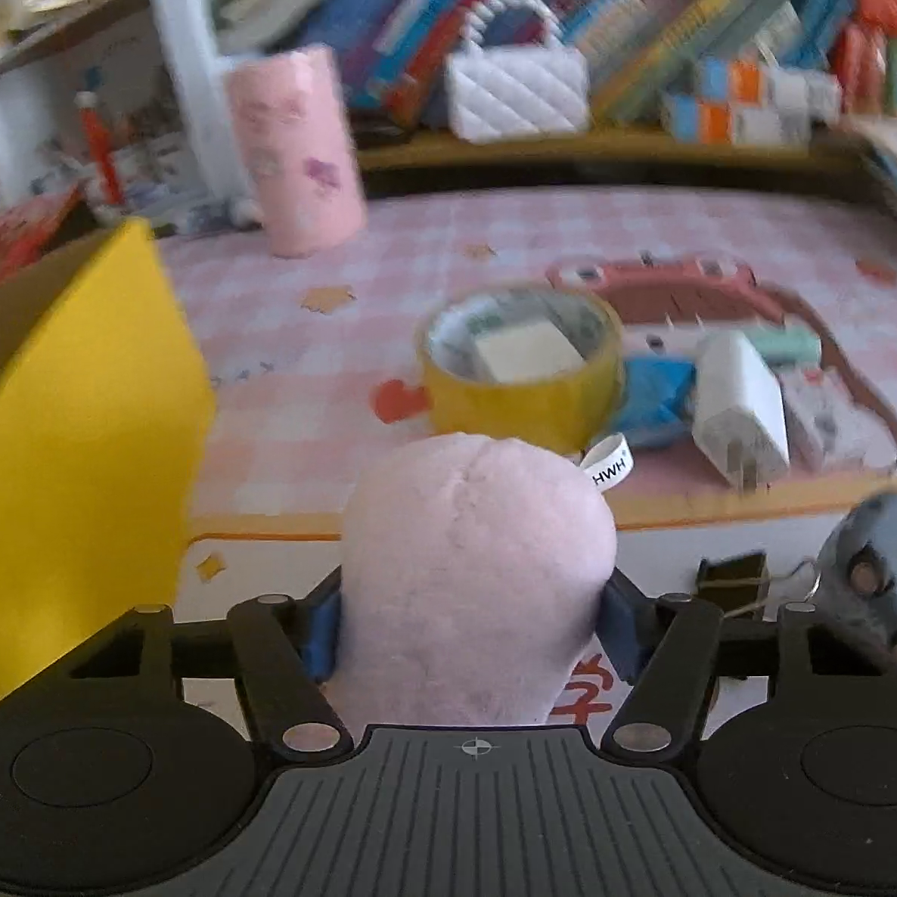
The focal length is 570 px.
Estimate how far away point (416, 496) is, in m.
0.122
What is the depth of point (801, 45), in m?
0.402
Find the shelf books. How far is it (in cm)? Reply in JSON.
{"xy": [605, 7], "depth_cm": 41.0}
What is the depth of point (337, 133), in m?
0.372
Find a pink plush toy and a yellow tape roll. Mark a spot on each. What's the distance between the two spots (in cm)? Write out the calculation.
Pink plush toy: pixel (478, 565), depth ≈ 11.3 cm
Yellow tape roll: pixel (523, 376), depth ≈ 23.6 cm
Difference across the image ≈ 5.5 cm
Depth difference = 23.6 - 11.3 = 12.3 cm
Straight-line distance = sqrt(difference across the image^2 + depth difference^2) = sqrt(5.5^2 + 12.3^2) = 13.5 cm
